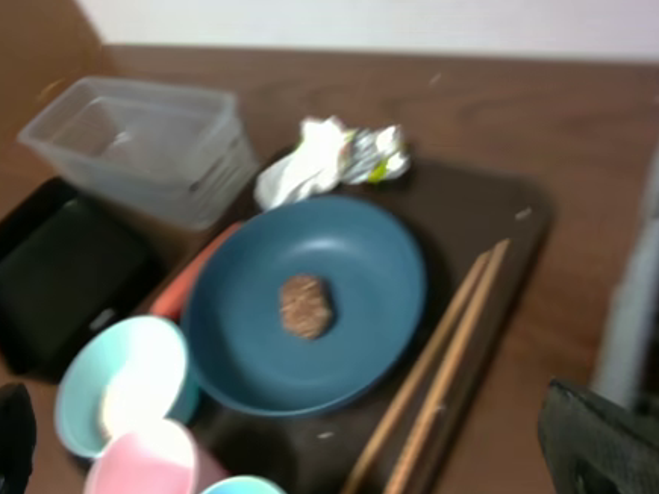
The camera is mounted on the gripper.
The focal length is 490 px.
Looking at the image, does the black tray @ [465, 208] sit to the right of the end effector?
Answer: Yes.
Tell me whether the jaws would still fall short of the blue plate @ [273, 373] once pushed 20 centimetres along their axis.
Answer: Yes.
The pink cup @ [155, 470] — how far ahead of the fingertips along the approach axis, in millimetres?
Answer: 159 millimetres.
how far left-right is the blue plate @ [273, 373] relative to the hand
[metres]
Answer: Left 0.016 metres.
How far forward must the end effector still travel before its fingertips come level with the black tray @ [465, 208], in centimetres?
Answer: 35.5 centimetres.
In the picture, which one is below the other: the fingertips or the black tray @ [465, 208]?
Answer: The fingertips.
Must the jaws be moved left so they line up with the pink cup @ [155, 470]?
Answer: Yes.
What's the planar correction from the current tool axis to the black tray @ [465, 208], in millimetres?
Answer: Right 159 millimetres / down 88 millimetres.
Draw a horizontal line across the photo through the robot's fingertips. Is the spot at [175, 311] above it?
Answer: Yes.
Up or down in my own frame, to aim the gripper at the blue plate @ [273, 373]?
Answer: Down.
